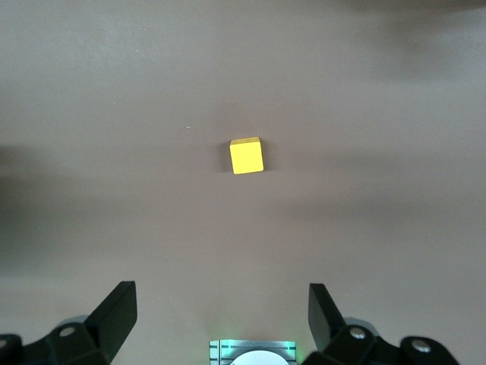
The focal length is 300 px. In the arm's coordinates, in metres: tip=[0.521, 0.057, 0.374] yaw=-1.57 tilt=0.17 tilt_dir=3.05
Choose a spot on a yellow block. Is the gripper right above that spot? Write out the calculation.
Yellow block: pixel (245, 150)
Spot straight below the gripper: (239, 162)
Error right in the image ≈ 0.011 m
Error up in the image ≈ 0.021 m
Image right, in the arm's axes = (cos(yaw), sin(yaw)) = (cos(-1.57), sin(-1.57)) = (0.001, -1.000)
Image up, in the arm's axes = (-sin(yaw), cos(yaw)) = (1.000, 0.001)
Move = error right × image right + error up × image up = 0.011 × (0.001, -1.000) + 0.021 × (1.000, 0.001) = (0.021, -0.011) m
Target = tip + move = (0.521, 0.057) + (0.021, -0.011) = (0.542, 0.046) m
Length of the move = √(0.021² + (-0.011)²) = 0.024 m
Lined up (within 0.02 m)? 0.024 ≥ 0.02, so no
